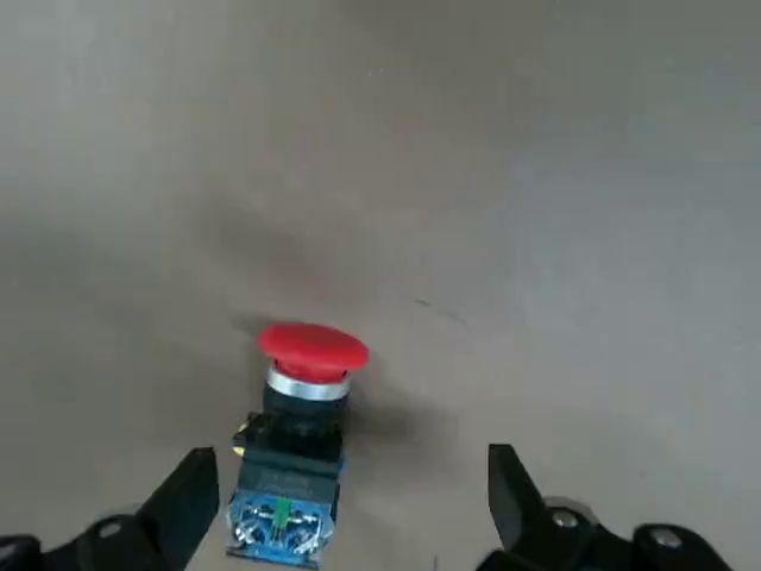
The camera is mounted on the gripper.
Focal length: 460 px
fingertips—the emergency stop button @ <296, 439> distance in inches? About 0.8 inches from the emergency stop button @ <296, 439>.
